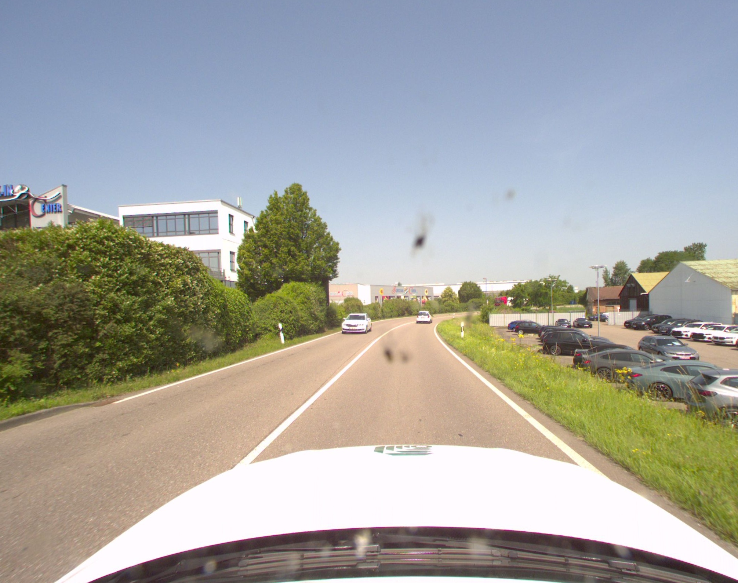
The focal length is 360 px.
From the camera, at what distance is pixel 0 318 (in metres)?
6.21

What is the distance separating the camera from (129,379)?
8244mm

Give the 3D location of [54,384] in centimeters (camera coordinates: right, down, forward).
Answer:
(-582, 173, 708)

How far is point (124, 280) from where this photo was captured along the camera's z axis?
8288mm

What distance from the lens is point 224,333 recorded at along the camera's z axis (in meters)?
13.3

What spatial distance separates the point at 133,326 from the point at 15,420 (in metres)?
3.08

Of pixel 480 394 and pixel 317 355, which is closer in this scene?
pixel 480 394

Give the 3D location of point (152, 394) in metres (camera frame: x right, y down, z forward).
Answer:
(-4.16, 1.99, 7.17)

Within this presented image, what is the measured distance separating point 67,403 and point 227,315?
7.35m

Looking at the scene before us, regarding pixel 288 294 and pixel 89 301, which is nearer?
pixel 89 301

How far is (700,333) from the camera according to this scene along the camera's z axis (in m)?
28.9

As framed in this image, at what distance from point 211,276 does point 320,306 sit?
1252cm

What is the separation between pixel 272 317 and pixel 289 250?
7.98m

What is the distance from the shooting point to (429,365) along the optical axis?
33.1 feet

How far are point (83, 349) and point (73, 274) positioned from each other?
4.90 ft

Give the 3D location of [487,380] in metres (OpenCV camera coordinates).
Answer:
(2.65, 1.96, 7.64)

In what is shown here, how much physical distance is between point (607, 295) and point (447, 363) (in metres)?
79.1

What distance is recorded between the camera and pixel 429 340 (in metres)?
19.3

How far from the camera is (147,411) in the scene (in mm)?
5969

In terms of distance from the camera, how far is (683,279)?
41653 mm

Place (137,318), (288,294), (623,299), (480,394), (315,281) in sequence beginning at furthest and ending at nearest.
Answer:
(623,299)
(315,281)
(288,294)
(137,318)
(480,394)

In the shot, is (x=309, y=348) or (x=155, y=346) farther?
(x=309, y=348)

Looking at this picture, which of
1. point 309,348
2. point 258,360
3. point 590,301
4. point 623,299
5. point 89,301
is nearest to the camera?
point 89,301
